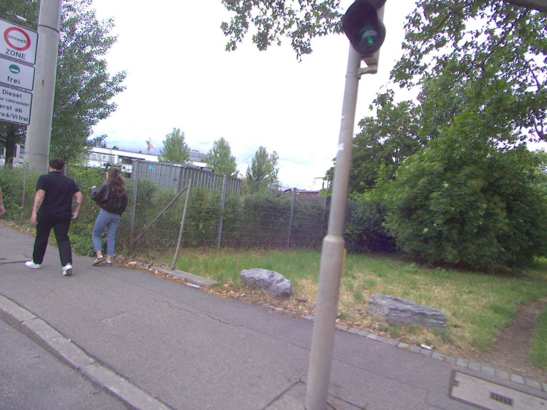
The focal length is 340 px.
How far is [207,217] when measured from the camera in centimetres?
877

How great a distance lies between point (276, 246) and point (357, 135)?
26.1 feet

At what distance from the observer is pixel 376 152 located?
34.7 meters

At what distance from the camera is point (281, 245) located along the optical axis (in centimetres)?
1027

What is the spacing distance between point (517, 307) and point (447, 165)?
597 cm

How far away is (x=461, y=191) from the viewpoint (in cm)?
997

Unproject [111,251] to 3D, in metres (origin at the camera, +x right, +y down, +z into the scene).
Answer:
(-2.80, 0.78, 6.00)

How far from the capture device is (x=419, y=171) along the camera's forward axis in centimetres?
1100

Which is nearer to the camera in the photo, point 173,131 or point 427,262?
point 427,262

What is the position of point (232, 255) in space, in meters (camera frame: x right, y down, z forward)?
(-1.01, 1.21, 8.42)

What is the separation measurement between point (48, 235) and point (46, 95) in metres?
7.76

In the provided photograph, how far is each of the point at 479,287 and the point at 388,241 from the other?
22.8ft

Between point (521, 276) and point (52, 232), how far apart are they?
13615 mm

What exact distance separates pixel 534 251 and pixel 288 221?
9805 mm

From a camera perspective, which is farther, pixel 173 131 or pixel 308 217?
pixel 173 131

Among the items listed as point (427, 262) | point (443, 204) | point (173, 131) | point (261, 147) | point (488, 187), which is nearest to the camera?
point (443, 204)

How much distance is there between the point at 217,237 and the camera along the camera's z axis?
884 cm

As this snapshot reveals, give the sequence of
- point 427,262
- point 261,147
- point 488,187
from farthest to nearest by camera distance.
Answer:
point 261,147, point 427,262, point 488,187

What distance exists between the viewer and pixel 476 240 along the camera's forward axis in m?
10.1

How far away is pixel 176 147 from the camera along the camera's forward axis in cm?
4921

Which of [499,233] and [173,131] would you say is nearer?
[499,233]

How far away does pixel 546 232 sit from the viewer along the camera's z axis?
10.4 meters

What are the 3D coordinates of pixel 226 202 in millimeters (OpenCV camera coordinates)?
(-1351, -71, 9978)
